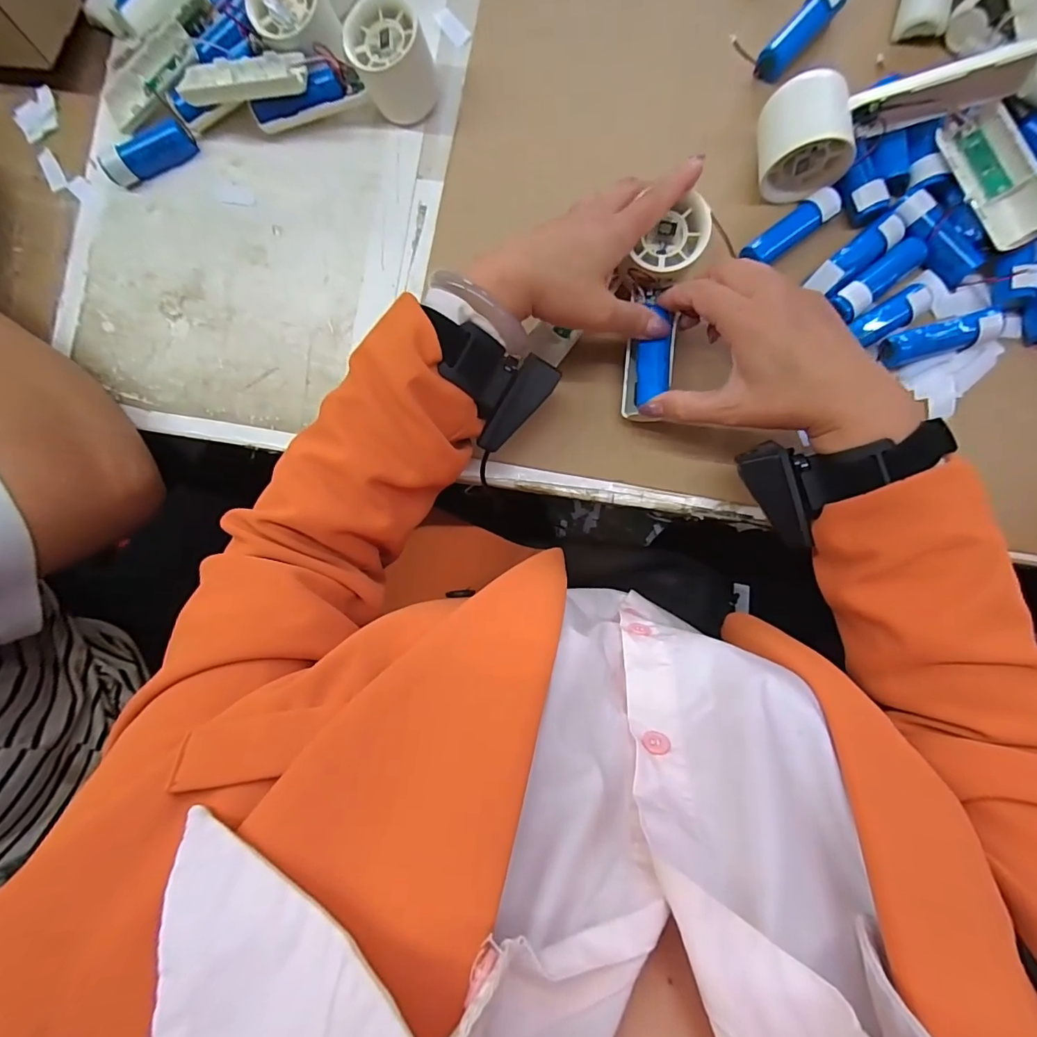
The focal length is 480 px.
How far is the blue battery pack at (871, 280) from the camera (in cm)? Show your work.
Edge pixels: (836, 312), (926, 244)
Actual span ≈ 8.0 cm
Apparent span = √((926 - 836)² + (312 - 244)²) = 113 px
Distance from the camera = focal length × actual span / apparent span = 480 × 8.0 / 113 = 34.0 cm
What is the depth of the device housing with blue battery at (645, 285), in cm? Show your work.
Edge pixels: (693, 189), (627, 420)
Actual span ≈ 17.1 cm
Apparent span = √((693 - 627)² + (420 - 189)²) = 240 px
Distance from the camera = focal length × actual span / apparent span = 480 × 17.1 / 240 = 34.2 cm
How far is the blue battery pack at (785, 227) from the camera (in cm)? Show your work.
Edge pixels: (751, 260), (839, 192)
Actual span ≈ 8.1 cm
Apparent span = √((839 - 751)² + (260 - 192)²) = 111 px
Distance from the camera = focal length × actual span / apparent span = 480 × 8.1 / 111 = 35.0 cm
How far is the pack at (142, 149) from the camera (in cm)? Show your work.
Edge pixels: (107, 177), (188, 133)
Actual span ≈ 7.7 cm
Apparent span = √((188 - 107)² + (177 - 133)²) = 92 px
Distance from the camera = focal length × actual span / apparent span = 480 × 7.7 / 92 = 40.2 cm
